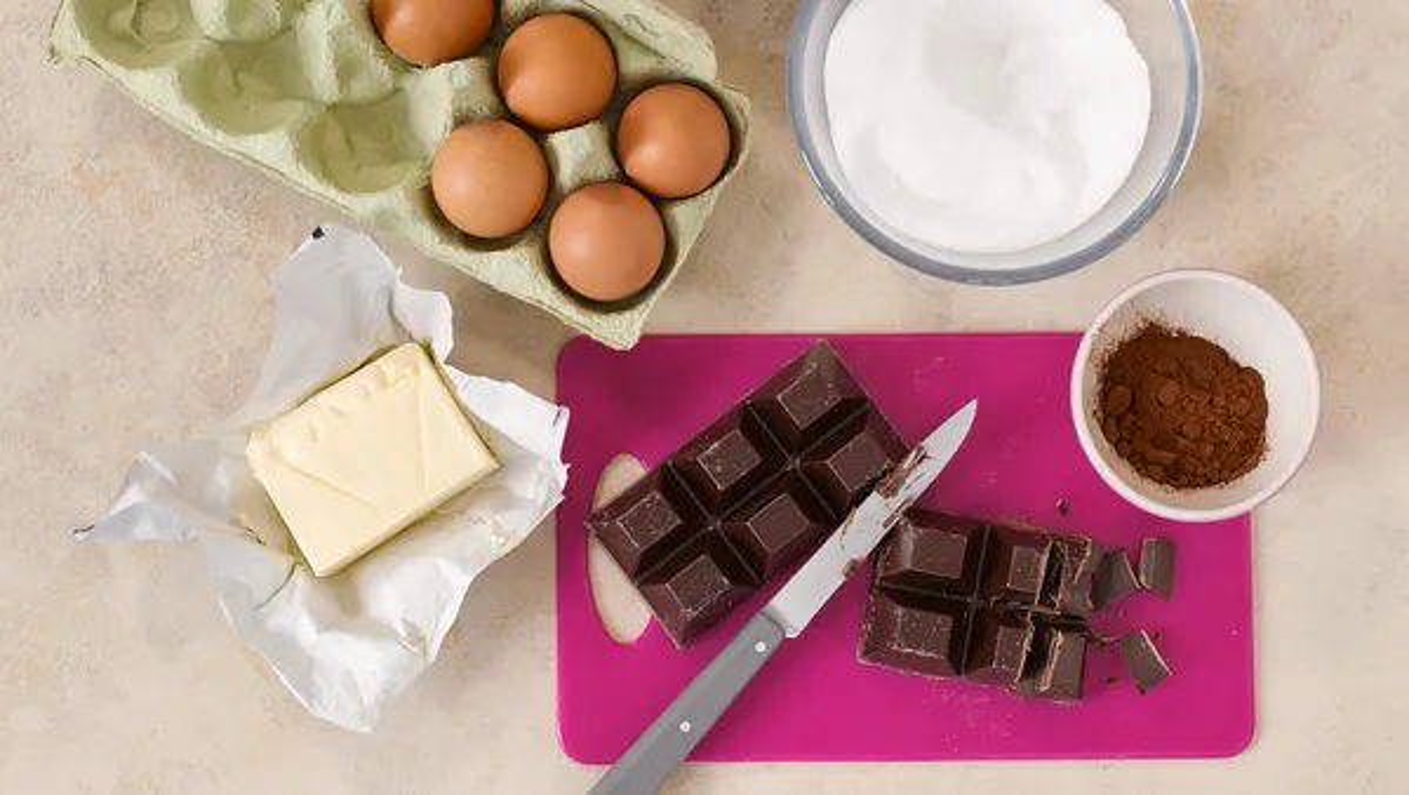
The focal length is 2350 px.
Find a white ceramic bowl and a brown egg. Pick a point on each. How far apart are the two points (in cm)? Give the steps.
White ceramic bowl: pixel (1245, 344), depth ~ 92.3 cm
Brown egg: pixel (556, 71), depth ~ 86.1 cm
Offset across the image ~ 28.5 cm
Depth offset = 92.3 - 86.1 = 6.2 cm
Distance = sqrt(offset across the image**2 + depth offset**2) = sqrt(28.5**2 + 6.2**2) = 29.2 cm
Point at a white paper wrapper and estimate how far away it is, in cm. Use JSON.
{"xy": [401, 575], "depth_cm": 91.3}
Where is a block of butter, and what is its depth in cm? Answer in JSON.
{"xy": [368, 457], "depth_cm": 90.2}
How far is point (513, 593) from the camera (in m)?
0.945
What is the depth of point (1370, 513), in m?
0.951
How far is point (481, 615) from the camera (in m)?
0.944
